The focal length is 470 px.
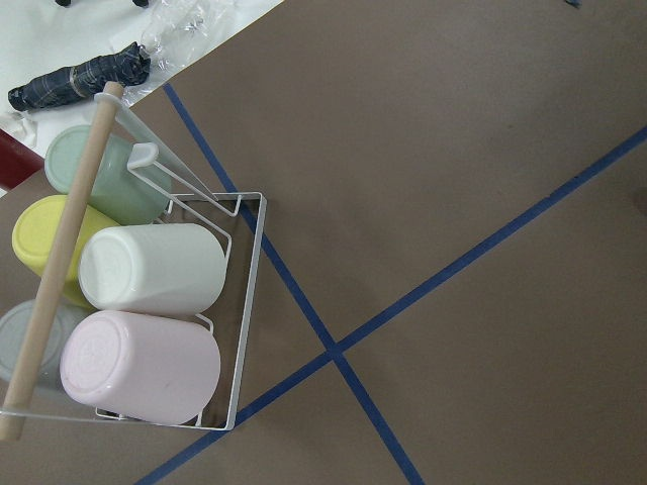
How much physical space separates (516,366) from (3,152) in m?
0.621

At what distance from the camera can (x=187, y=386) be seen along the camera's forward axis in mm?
316

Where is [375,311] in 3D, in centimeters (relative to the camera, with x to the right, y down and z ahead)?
(4.6, 5.9, 41.8)

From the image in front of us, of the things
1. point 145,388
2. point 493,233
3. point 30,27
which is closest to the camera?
point 145,388

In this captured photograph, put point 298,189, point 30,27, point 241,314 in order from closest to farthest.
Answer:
1. point 241,314
2. point 298,189
3. point 30,27

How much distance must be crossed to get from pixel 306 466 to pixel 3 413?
22.4 cm

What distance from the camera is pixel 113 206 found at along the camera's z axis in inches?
14.61

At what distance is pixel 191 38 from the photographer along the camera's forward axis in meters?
0.722

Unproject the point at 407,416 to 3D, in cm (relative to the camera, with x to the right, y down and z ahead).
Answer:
(6.8, 13.9, 38.2)

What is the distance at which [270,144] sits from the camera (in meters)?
0.511

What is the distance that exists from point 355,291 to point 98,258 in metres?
0.216

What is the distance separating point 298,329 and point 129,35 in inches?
25.47

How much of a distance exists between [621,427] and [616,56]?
1.118ft

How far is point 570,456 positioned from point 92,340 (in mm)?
344

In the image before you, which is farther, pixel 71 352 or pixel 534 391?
pixel 534 391

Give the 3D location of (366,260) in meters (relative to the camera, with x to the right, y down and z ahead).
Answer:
(0.040, 0.014, 0.438)

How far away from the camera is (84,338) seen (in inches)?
11.49

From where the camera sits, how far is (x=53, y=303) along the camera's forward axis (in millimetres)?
299

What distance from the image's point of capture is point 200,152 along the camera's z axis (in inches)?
20.89

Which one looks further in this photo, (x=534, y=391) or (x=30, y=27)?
(x=30, y=27)

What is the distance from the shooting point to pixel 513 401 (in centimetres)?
36.7

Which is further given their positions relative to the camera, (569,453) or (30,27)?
(30,27)

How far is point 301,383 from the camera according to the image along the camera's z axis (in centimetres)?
41.1
